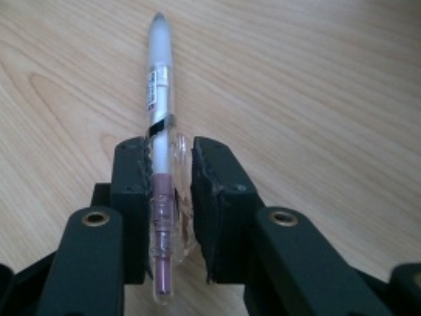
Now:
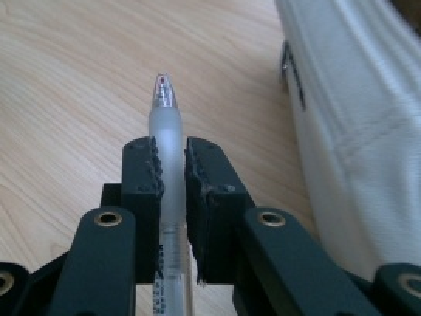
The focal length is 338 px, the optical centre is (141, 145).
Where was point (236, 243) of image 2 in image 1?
on the gripper
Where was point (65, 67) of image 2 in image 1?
out of view
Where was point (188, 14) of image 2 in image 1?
out of view
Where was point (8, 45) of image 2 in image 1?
out of view
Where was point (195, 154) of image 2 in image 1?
on the gripper
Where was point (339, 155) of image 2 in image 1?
out of view
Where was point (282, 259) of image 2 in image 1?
on the gripper
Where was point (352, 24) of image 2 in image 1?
out of view
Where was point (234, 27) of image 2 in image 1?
out of view
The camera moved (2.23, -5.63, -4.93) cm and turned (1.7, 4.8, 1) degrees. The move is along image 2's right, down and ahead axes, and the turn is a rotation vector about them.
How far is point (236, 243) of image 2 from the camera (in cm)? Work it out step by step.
In image 1: it moves with the camera, so can't triangulate
Depth ≈ 7.7 cm
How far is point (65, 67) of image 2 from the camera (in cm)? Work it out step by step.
In image 1: out of view, so can't triangulate
Depth ≈ 28.6 cm
